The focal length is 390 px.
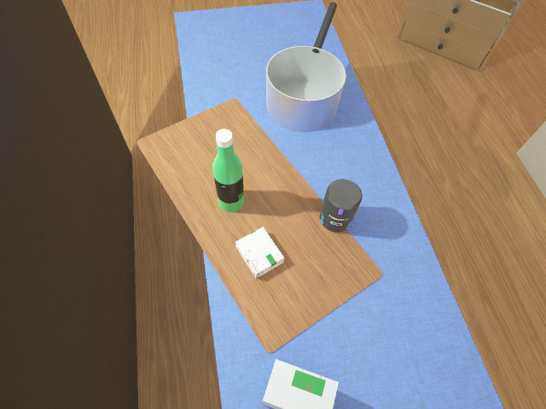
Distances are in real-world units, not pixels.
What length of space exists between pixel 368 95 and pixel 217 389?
1.607 metres

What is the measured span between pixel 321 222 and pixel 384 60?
171.1 cm

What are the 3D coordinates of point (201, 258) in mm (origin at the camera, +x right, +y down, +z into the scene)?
(-290, 221, 1578)

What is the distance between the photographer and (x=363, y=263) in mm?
832

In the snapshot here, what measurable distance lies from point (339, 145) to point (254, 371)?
58.0cm

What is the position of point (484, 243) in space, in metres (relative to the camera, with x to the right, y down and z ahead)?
(0.904, 0.166, 1.659)

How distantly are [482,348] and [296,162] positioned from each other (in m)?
1.069

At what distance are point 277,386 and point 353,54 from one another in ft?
6.753

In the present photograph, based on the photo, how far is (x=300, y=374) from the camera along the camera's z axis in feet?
2.117

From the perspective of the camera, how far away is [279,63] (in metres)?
1.033

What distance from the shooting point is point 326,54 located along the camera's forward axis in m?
1.017

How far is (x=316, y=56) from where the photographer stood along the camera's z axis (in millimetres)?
1036

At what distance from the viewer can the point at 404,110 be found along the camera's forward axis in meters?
2.043

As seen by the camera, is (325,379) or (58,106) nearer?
(325,379)

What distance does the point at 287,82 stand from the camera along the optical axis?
43.57 inches

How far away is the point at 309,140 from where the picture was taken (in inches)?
39.59

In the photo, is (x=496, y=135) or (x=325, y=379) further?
(x=496, y=135)

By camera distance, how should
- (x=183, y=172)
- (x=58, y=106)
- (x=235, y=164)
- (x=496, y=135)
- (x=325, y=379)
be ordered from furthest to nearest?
(x=496, y=135) > (x=58, y=106) > (x=183, y=172) > (x=235, y=164) > (x=325, y=379)

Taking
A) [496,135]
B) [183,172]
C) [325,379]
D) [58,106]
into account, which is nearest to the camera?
[325,379]

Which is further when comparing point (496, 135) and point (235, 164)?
point (496, 135)

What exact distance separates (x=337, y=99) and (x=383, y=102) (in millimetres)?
1210

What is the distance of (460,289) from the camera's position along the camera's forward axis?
5.084 feet

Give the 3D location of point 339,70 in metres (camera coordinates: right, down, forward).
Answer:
(0.172, -0.349, 1.007)
